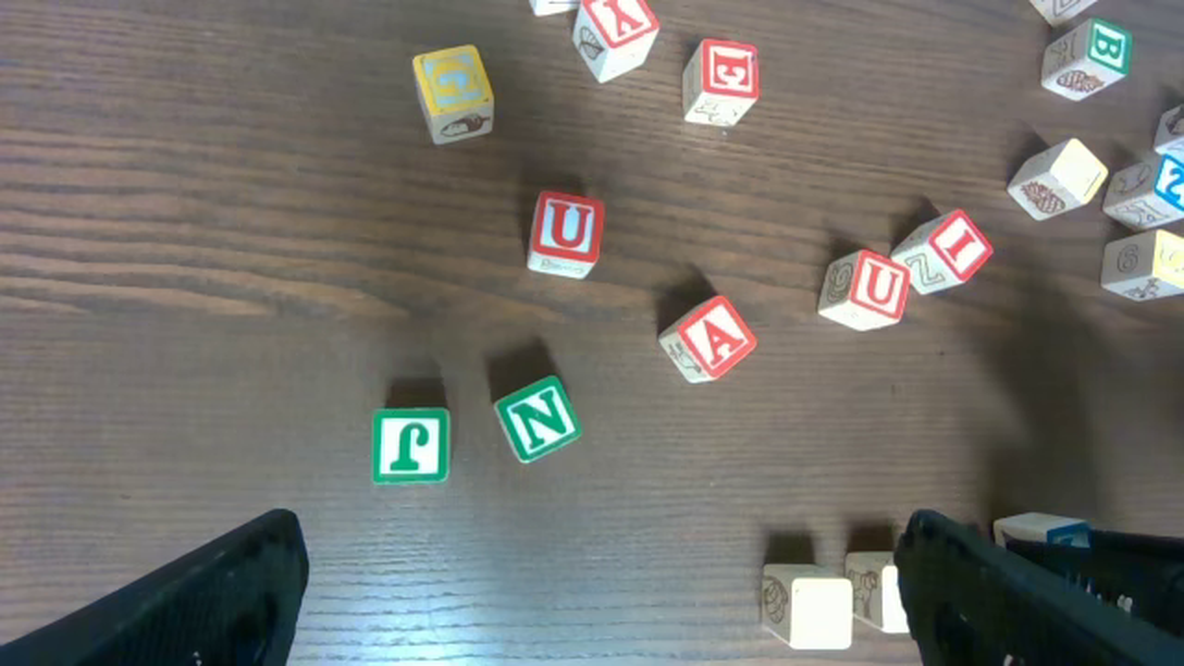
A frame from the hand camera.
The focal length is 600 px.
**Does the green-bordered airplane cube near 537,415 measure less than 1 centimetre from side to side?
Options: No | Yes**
No

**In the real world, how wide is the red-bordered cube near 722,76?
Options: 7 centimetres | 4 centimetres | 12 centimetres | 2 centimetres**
4 centimetres

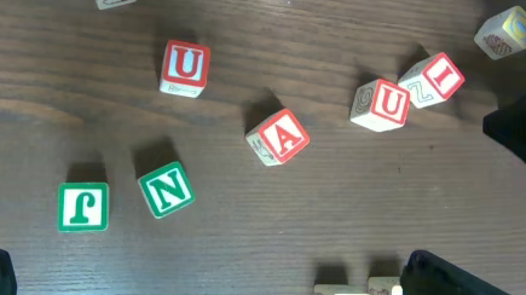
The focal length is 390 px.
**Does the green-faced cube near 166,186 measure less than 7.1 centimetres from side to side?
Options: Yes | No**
Yes

